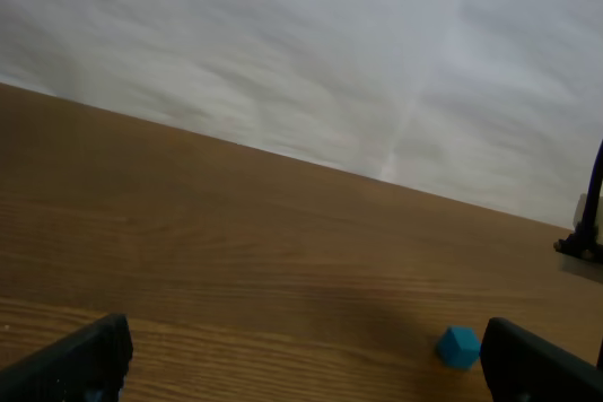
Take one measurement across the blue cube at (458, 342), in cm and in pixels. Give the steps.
True size ≈ 3.9 cm
Edges: (454, 368), (462, 326)
Apparent size = √((462 − 454)² + (368 − 326)²) = 43 px
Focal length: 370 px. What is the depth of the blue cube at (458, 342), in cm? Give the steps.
Distance from the camera = focal length × true size / apparent size = 370 × 3.9 / 43 = 33.6 cm
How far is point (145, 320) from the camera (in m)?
0.285
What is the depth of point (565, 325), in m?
0.459
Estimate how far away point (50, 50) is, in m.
0.522
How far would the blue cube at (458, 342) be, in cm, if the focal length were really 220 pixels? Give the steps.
Distance from the camera = focal length × true size / apparent size = 220 × 3.9 / 43 = 20.0 cm
